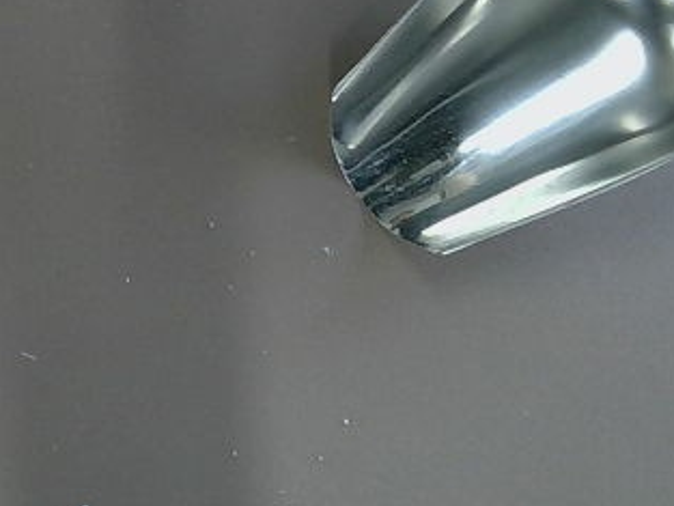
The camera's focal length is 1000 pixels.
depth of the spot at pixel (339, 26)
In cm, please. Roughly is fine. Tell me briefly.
It's about 36 centimetres away.

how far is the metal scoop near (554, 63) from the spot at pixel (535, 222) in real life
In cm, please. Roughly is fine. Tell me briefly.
Straight line: 6 centimetres.

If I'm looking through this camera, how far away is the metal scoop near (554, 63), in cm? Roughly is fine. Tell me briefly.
It's roughly 34 centimetres from the lens.

